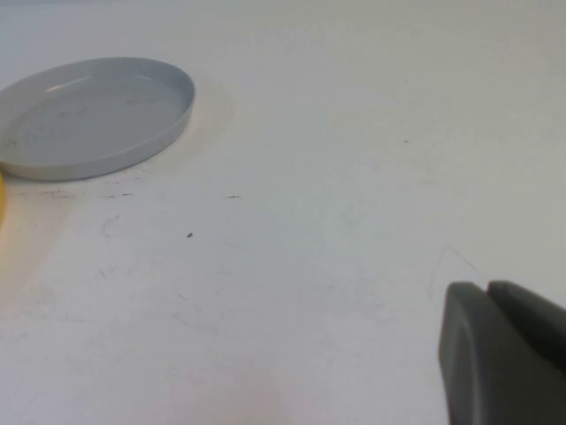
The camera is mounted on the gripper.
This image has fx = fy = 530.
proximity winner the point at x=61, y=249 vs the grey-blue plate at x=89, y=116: The point at x=61, y=249.
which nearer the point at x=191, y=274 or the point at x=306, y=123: The point at x=191, y=274.
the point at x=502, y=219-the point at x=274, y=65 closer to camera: The point at x=502, y=219.
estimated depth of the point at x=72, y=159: 39.2 cm.
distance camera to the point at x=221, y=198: 35.6 cm.
